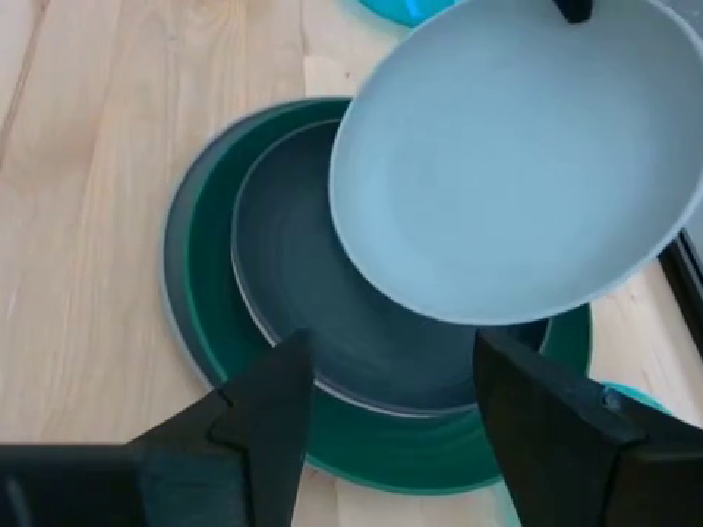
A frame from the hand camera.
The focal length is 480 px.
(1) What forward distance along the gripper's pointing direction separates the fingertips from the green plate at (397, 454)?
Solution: Still 8.2 centimeters.
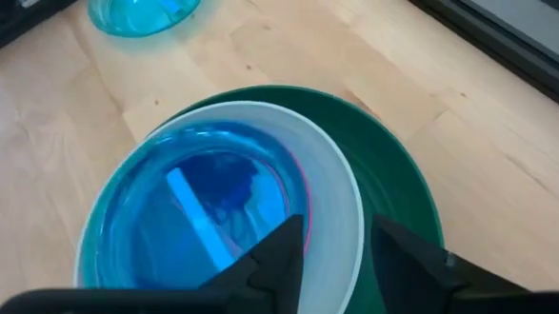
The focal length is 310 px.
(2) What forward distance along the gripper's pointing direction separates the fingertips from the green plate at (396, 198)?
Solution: Still 8.6 centimeters.
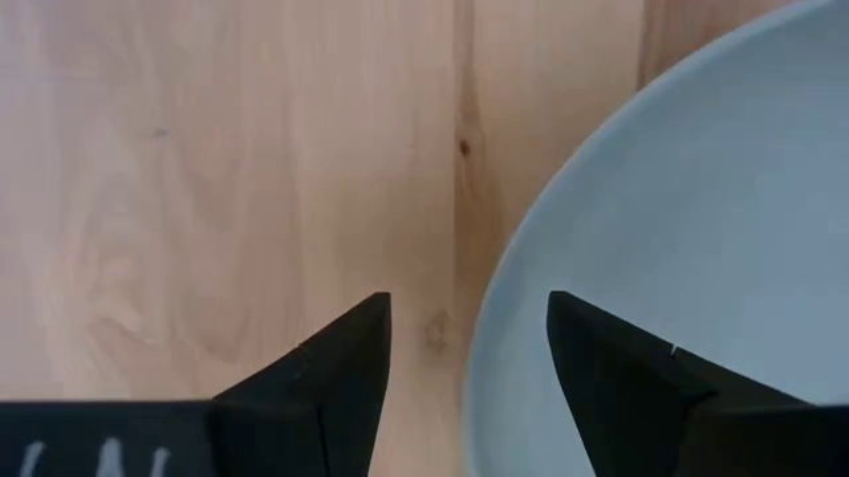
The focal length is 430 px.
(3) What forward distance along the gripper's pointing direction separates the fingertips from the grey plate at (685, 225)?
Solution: Still 1.8 centimeters.
